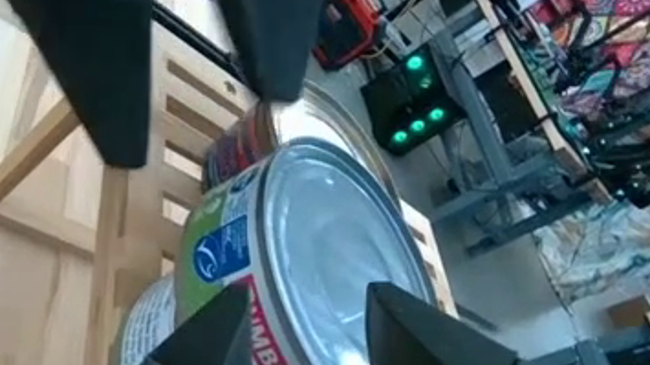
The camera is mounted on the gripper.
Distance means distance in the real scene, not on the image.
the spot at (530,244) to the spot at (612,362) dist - 1.77 meters
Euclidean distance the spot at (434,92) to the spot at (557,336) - 1.82 meters
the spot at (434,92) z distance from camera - 3.16 meters
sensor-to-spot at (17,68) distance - 0.42 meters
